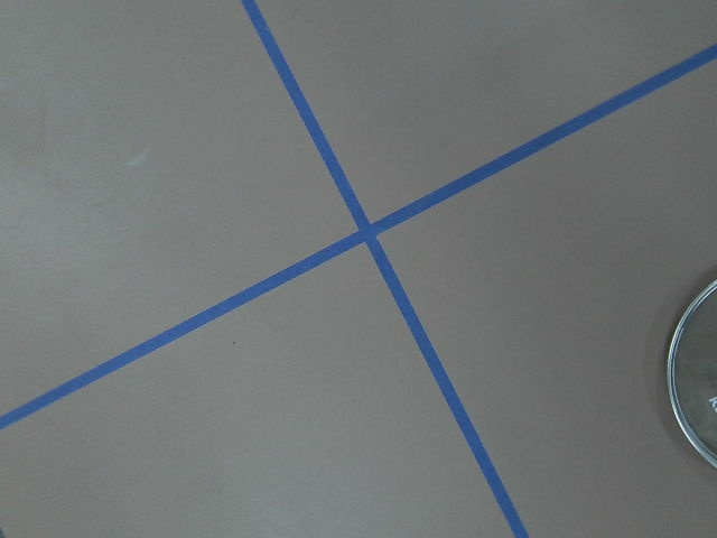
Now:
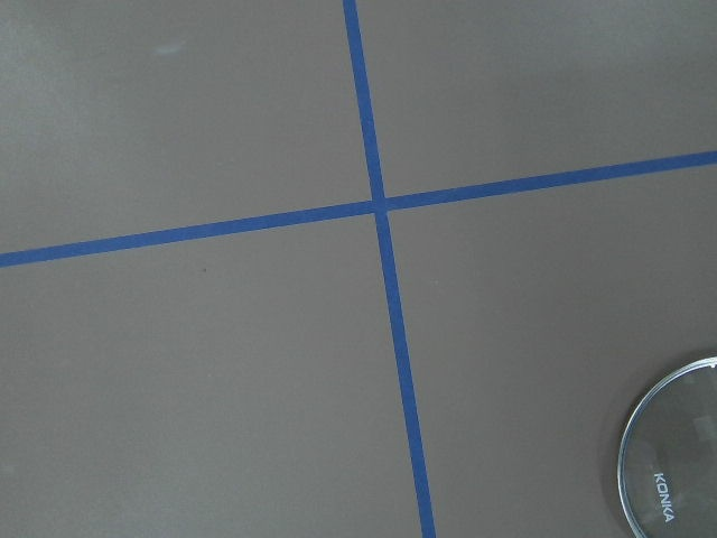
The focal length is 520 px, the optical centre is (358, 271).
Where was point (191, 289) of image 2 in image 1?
[228, 363]
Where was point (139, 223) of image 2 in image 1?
[165, 320]
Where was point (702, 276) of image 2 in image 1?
[699, 193]
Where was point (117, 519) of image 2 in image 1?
out of view
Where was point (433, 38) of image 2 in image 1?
[364, 62]
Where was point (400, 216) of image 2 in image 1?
[389, 236]
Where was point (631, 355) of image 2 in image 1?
[652, 292]
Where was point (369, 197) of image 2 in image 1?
[355, 229]
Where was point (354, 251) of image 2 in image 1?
[359, 282]
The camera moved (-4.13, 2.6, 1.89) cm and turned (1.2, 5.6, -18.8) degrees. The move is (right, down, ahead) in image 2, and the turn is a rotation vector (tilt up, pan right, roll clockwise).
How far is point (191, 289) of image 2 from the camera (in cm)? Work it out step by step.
Match in image 1: (228, 363)
Lens distortion: small
With the camera's turn undone = (228, 363) rotated by (-1.2, -5.6, 18.8) degrees = (147, 320)
Shift in x = 147 - 191 = -44 px
Pixels from centre = 147 - 358 = -211 px
Depth = (focal length · move right - pixels from centre · move ahead) / shift = (520 · (-4.13) - (-211) · 1.89) / (-44) = (-2147.6 - (-398.79)) / (-44) = -1748.81 / (-44) = 39.7 cm
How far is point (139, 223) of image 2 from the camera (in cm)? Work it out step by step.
Match in image 1: (165, 320)
Lens distortion: small
With the camera's turn undone = (165, 320) rotated by (-1.2, -5.6, 18.8) degrees = (98, 257)
Shift in x = 98 - 139 = -41 px
Pixels from centre = 98 - 358 = -260 px
Depth = (focal length · move right - pixels from centre · move ahead) / shift = (520 · (-4.13) - (-260) · 1.89) / (-41) = (-2147.6 - (-491.4)) / (-41) = -1656.2 / (-41) = 40.4 cm
